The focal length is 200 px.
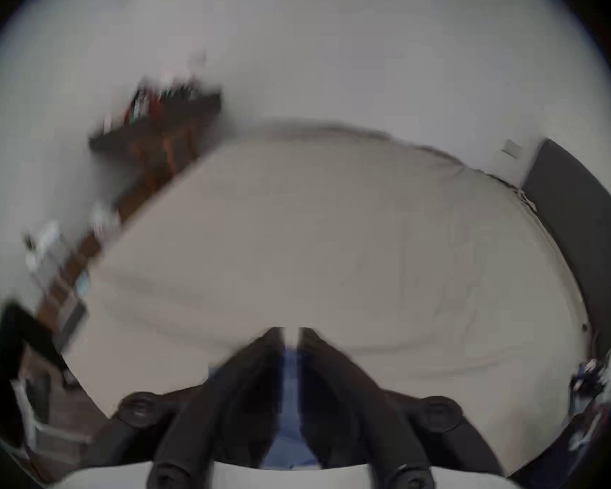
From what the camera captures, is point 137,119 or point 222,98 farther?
point 222,98

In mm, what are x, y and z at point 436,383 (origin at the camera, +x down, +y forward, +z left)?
(263, 276, -253)

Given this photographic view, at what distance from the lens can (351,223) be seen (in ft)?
1.989

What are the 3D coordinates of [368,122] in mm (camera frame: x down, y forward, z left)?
(-736, 1061, -394)

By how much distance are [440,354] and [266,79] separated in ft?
5.006

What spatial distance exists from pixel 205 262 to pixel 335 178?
0.594m

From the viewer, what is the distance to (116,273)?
1.447 feet

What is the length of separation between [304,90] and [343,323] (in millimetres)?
1265

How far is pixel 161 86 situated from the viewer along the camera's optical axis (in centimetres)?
104.2

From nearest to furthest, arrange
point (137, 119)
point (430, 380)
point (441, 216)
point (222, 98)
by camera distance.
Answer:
point (430, 380) → point (441, 216) → point (137, 119) → point (222, 98)

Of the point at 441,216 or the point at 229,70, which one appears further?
the point at 229,70

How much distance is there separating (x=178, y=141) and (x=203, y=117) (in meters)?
0.235

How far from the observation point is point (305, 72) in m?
0.922

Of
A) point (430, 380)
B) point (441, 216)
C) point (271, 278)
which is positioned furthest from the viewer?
point (441, 216)

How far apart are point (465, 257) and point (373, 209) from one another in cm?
34.6

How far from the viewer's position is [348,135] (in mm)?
1153

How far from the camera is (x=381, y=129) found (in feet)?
3.491

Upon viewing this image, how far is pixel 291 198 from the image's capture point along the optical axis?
70.1 centimetres

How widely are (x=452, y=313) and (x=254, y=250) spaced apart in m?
0.520

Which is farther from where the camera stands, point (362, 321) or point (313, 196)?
point (313, 196)

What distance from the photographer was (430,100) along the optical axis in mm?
835

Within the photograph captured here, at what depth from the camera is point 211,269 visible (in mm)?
474

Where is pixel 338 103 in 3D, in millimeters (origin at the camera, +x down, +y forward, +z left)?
(-846, 1024, -209)
